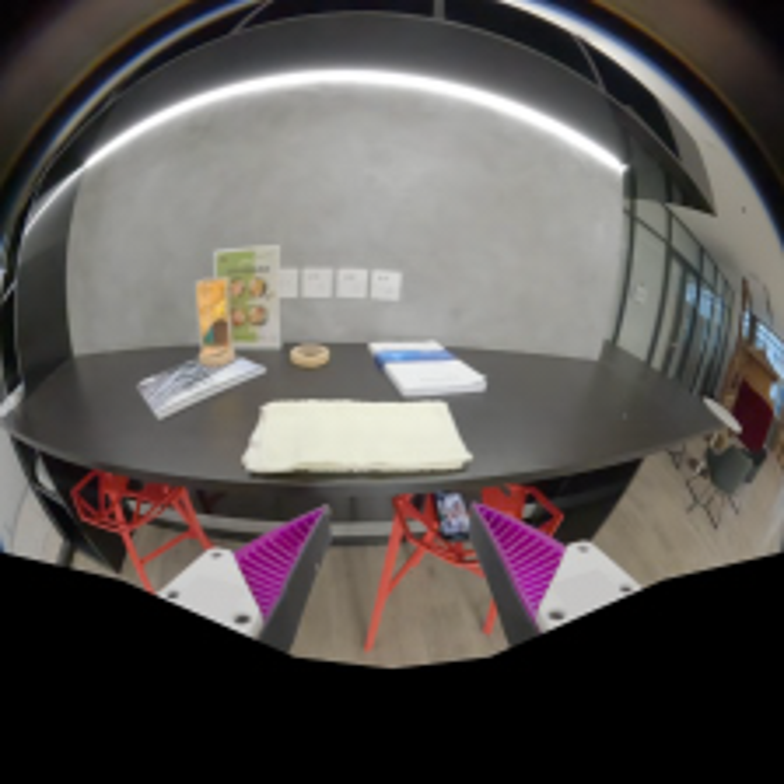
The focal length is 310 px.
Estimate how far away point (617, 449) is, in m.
0.53
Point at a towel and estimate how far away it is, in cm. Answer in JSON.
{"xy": [323, 435], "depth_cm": 48.7}
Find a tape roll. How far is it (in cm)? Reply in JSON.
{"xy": [309, 355], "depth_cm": 81.2}
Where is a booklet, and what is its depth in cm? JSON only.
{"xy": [173, 390], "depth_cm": 56.9}
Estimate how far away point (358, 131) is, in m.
0.65
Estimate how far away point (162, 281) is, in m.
0.73
